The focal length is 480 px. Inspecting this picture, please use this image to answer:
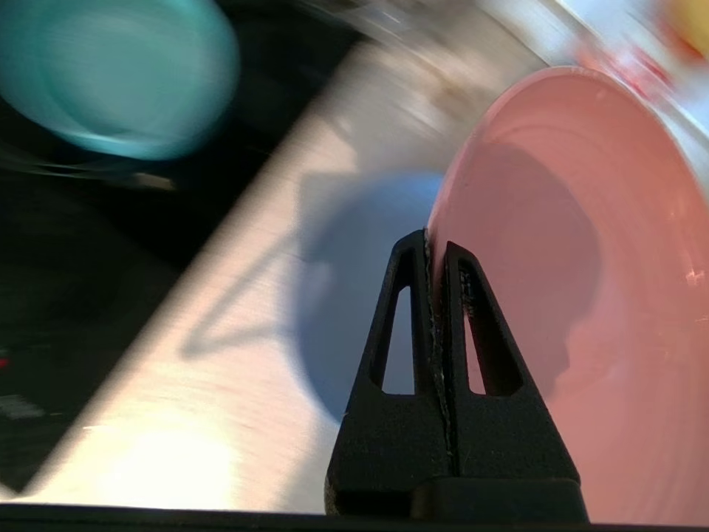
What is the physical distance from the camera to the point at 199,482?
1.106 ft

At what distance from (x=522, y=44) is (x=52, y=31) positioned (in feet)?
1.142

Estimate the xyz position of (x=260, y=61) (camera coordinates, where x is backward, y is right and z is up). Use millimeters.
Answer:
(-360, -68, 151)

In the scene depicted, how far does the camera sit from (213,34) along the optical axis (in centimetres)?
31.8

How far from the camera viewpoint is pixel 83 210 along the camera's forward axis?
1.078 feet

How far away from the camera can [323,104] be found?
36.8 centimetres

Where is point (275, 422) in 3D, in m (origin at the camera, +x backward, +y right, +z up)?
(-0.351, -0.056, -0.112)

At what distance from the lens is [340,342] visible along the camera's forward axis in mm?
359

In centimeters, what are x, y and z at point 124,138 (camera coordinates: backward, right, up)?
(-32.2, -14.8, 8.3)

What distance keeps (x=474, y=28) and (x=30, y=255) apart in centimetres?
36.6

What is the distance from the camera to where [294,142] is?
1.189 ft

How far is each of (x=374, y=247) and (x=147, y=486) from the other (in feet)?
0.739

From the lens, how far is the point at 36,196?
0.324 meters

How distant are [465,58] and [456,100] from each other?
0.036 meters

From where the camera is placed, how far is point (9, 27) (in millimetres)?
329

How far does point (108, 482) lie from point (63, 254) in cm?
15.1

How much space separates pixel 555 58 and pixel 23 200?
0.414 m

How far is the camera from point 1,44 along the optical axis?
332mm
